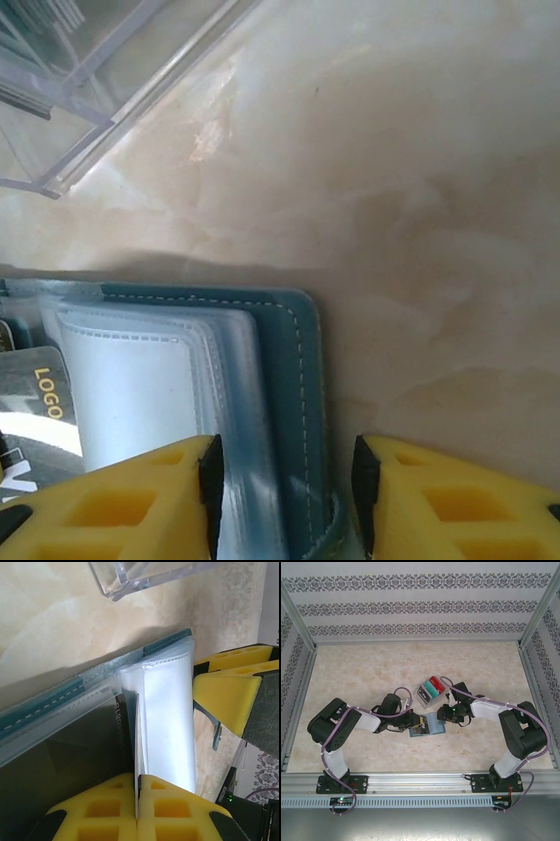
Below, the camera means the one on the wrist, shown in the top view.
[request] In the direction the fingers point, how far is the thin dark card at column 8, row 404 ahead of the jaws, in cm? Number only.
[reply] 2.6
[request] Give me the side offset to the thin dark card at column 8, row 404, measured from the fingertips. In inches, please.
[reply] 2.9 to the left
